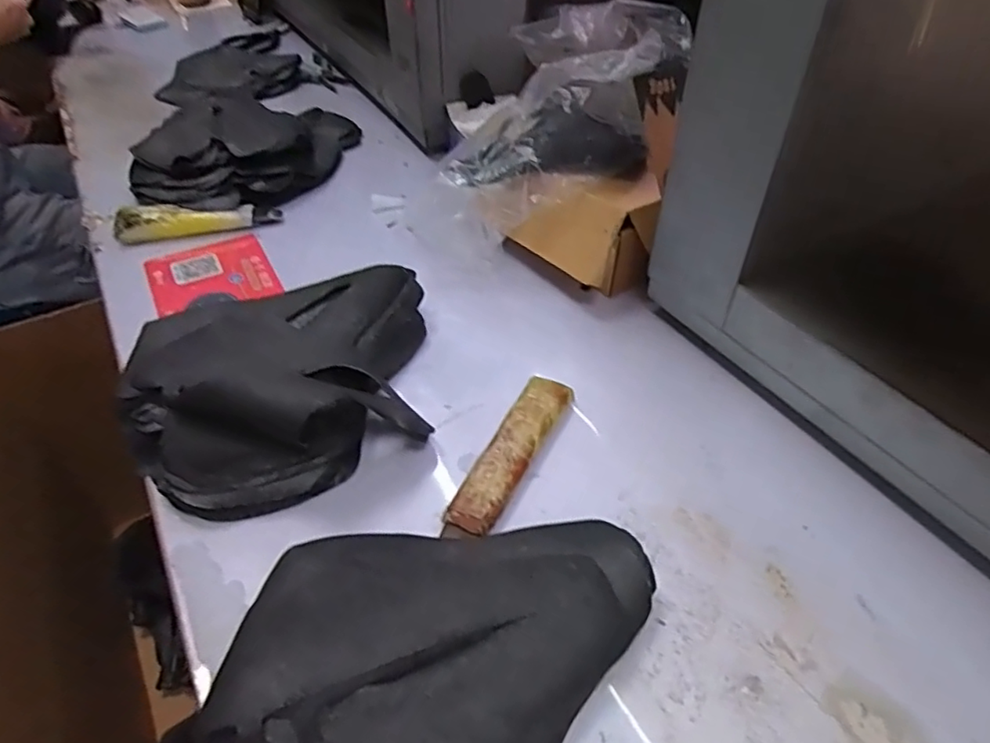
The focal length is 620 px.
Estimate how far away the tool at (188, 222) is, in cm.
69.4
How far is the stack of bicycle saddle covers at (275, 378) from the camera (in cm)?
49.2
